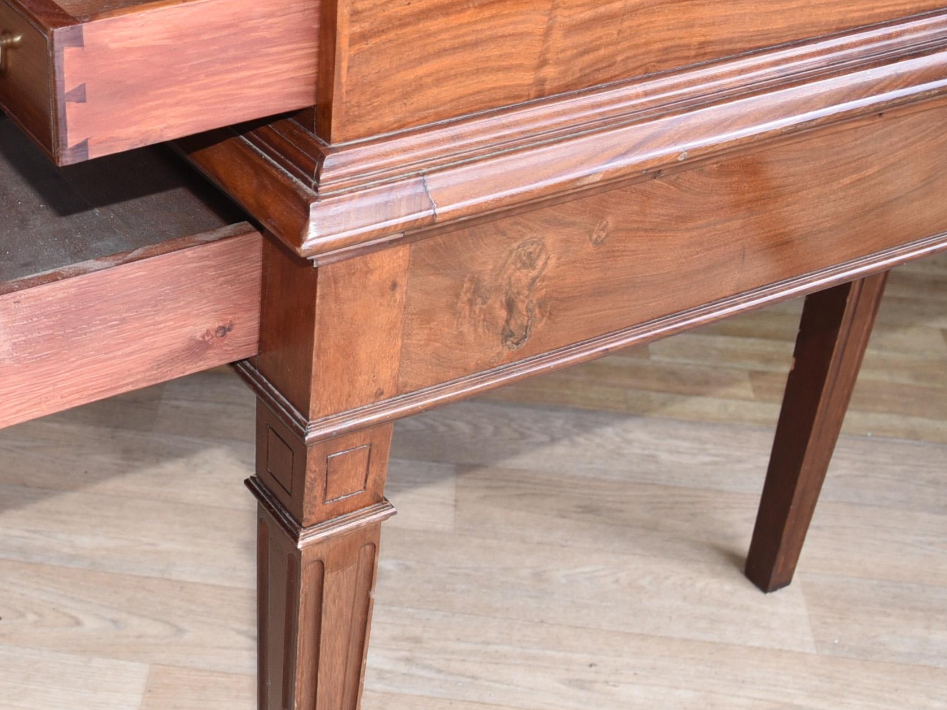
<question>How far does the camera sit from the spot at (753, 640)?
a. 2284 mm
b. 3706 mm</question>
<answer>a</answer>
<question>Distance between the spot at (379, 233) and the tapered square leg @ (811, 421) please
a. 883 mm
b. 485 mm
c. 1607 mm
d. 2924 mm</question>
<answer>a</answer>
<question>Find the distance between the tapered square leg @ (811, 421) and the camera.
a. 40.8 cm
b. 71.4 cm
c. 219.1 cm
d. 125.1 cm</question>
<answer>c</answer>
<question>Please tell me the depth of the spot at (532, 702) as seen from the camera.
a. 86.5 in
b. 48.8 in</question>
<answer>a</answer>
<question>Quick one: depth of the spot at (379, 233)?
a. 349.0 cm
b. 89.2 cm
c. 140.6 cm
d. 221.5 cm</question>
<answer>c</answer>
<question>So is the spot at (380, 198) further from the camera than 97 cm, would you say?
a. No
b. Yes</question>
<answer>b</answer>
